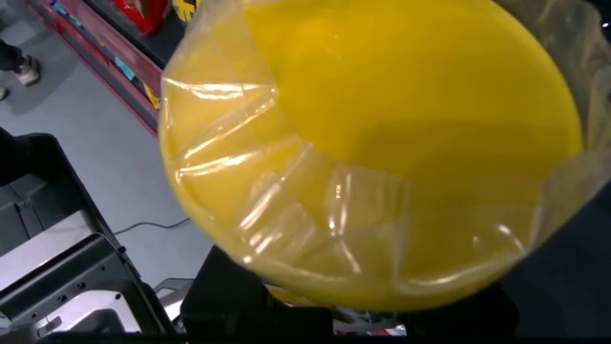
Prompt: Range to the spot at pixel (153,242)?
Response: 1.26 m.

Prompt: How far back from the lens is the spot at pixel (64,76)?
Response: 1.72 m.

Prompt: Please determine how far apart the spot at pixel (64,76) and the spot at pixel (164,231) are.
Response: 1.17 m.

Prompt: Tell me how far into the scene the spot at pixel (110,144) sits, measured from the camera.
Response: 1.48 m.

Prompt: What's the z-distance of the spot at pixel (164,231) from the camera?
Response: 1.27 m.

